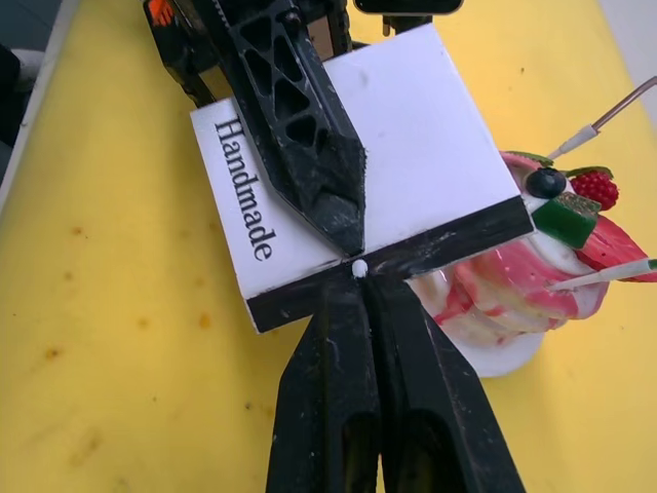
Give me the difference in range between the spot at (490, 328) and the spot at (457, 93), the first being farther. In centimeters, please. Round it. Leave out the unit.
6

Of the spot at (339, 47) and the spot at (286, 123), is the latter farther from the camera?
no

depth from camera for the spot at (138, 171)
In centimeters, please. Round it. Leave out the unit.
18

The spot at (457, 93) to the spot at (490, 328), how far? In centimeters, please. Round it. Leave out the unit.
11

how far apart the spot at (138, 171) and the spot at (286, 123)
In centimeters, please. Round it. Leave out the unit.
10

